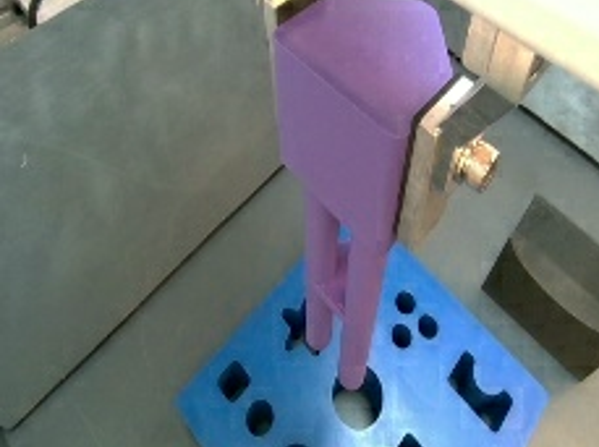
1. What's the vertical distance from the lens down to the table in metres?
The camera is at 0.388 meters.
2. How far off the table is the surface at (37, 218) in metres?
It's 0.106 meters up.
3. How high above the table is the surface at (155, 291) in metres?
It's 0.000 meters up.
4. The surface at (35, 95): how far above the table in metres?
It's 0.158 meters up.
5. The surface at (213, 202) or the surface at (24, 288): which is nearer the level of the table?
The surface at (213, 202) is lower.
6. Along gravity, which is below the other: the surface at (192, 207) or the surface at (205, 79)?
It's the surface at (192, 207).
